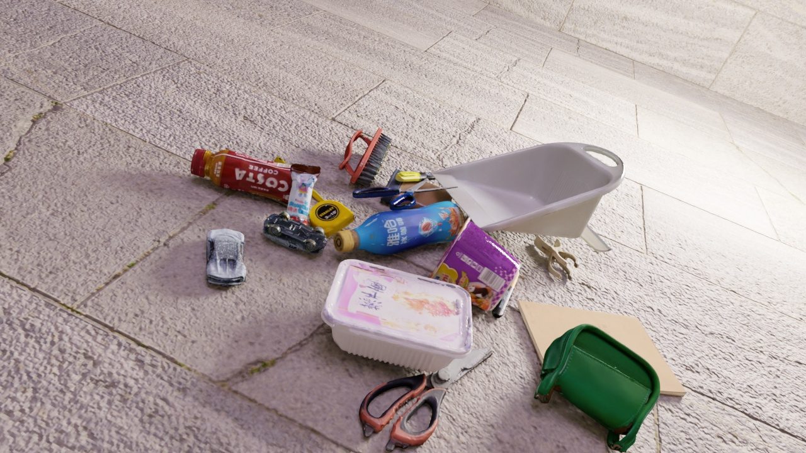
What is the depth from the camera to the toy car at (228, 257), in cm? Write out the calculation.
Opposite edges: (226, 228), (226, 285)
Actual size across the view ≈ 7.3 cm
Size in the image = 285 - 228 = 57 px
Focal length ≈ 580 px
Depth = focal length × actual size / size in the image = 580 × 7.3 / 57 = 74.3 cm
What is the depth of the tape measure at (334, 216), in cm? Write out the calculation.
Opposite edges: (313, 205), (343, 228)
Actual size across the view ≈ 5.7 cm
Size in the image = √((343 - 313)² + (228 - 205)²) = 38 px
Depth = focal length × actual size / size in the image = 580 × 5.7 / 38 = 87.0 cm
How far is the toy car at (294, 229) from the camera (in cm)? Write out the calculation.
Opposite edges: (264, 220), (324, 247)
Actual size across the view ≈ 9.1 cm
Size in the image = √((324 - 264)² + (247 - 220)²) = 66 px
Depth = focal length × actual size / size in the image = 580 × 9.1 / 66 = 80.0 cm
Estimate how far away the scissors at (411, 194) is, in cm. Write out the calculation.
Opposite edges: (353, 196), (457, 186)
Actual size across the view ≈ 16.5 cm
Size in the image = √((457 - 353)² + (196 - 186)²) = 104 px
Depth = focal length × actual size / size in the image = 580 × 16.5 / 104 = 92.0 cm
